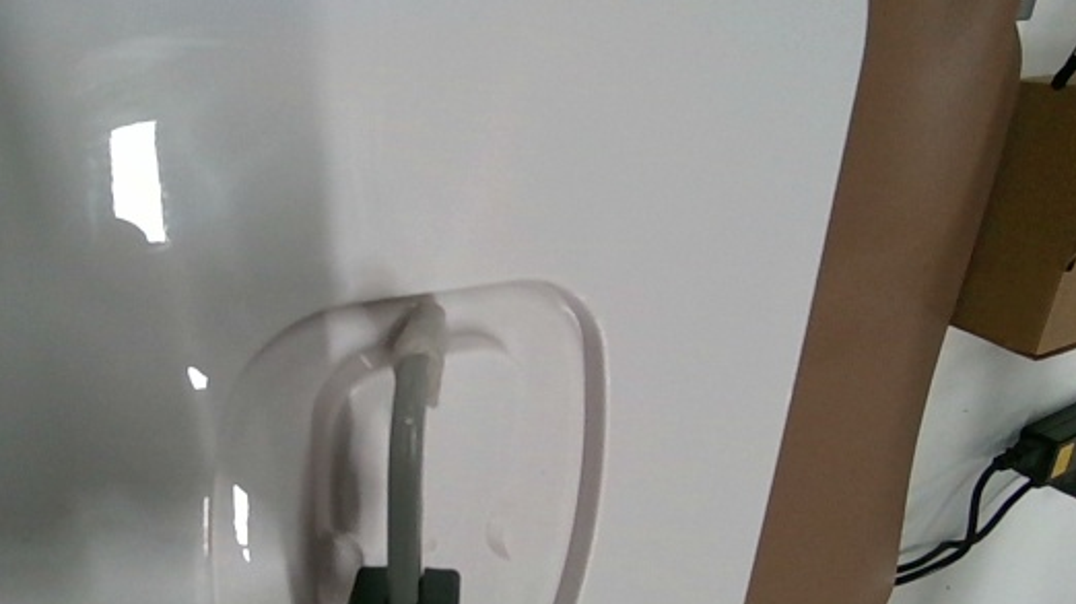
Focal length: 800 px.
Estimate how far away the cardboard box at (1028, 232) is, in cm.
50.2
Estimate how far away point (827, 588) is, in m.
0.596
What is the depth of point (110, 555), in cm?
16.3
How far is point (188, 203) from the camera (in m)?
0.145
